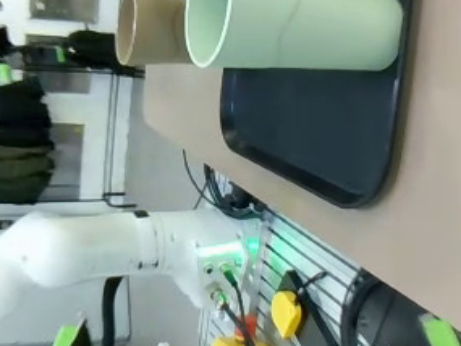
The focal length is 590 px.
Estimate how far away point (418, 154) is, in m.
0.442
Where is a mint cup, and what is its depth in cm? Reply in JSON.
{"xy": [259, 12], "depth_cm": 38.3}
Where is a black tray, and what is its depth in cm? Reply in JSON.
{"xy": [321, 128], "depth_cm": 56.6}
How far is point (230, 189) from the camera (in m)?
1.050
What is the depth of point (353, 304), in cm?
72.1
